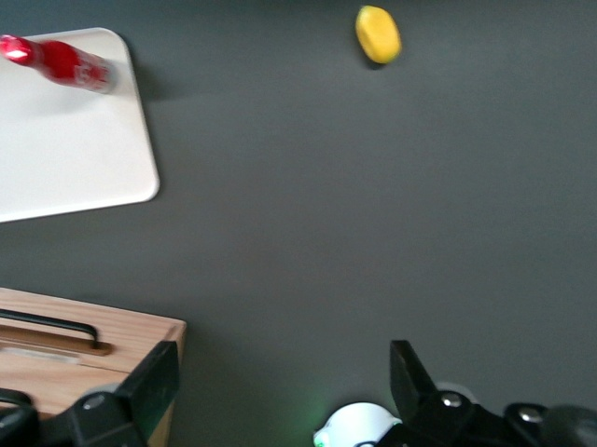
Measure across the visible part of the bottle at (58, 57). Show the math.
Actual size: about 5.4 cm
Edges: (49, 80), (65, 42)
Size in the image = sqrt((65 - 49)^2 + (80 - 42)^2) = 41 px
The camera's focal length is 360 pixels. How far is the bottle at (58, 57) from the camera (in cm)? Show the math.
Distance from the camera = focal length * actual size / size in the image = 360 * 5.4 / 41 = 47.4 cm
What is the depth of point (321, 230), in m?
0.622
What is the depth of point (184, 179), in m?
0.591
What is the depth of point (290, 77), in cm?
56.1
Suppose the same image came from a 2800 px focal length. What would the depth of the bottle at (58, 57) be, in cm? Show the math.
Distance from the camera = focal length * actual size / size in the image = 2800 * 5.4 / 41 = 368.8 cm
